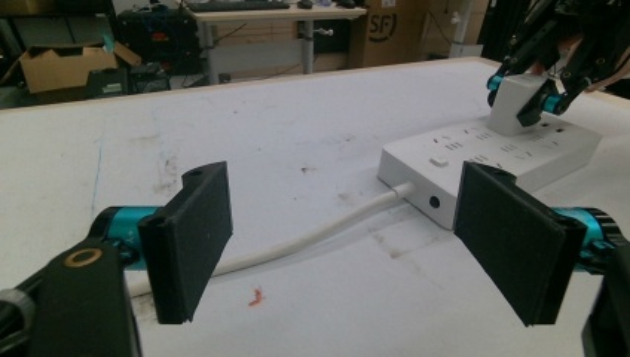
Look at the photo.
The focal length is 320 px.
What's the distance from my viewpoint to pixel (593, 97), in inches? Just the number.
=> 19.3
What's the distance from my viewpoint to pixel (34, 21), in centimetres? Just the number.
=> 253.6
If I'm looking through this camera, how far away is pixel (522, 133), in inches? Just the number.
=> 12.0
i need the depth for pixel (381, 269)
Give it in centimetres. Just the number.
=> 20.2
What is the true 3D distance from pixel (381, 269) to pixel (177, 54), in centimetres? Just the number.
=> 284.8
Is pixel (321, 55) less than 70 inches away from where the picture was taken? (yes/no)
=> no
